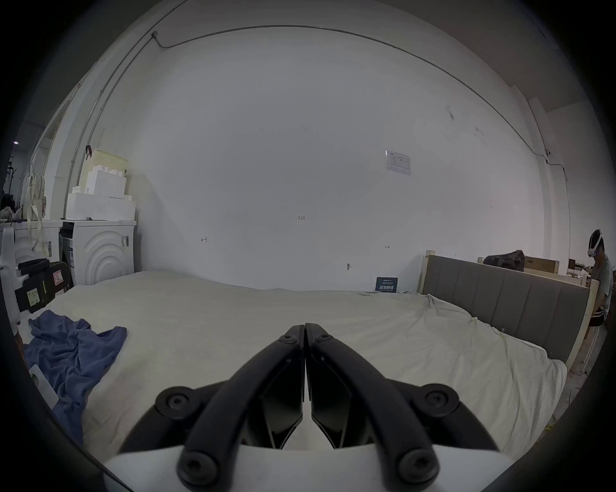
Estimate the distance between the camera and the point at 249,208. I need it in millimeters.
1116

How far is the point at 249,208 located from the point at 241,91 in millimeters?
987

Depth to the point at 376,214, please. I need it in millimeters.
1185

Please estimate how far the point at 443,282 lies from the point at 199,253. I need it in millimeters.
1613

